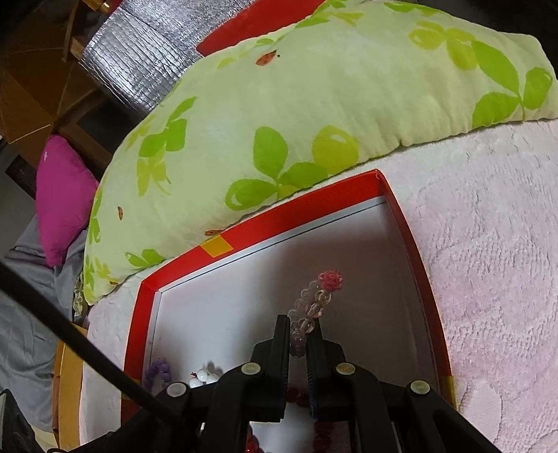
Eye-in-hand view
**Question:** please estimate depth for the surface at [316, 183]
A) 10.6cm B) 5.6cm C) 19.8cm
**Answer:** C

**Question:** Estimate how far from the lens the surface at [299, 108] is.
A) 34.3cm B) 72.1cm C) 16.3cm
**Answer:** C

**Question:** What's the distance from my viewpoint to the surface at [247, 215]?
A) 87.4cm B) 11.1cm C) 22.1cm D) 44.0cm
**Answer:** C

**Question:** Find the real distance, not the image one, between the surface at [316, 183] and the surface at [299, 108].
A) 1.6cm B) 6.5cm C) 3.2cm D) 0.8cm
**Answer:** B

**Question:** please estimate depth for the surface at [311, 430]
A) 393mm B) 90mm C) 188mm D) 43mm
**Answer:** B

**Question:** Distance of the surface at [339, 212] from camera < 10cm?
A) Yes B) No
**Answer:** B

